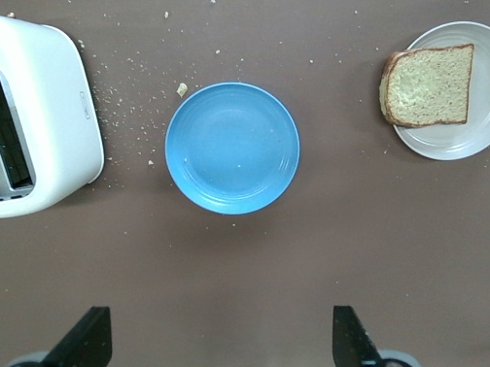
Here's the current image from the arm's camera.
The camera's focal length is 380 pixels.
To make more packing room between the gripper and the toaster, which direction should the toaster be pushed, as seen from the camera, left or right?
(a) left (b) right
a
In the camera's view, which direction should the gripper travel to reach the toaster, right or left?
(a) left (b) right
a
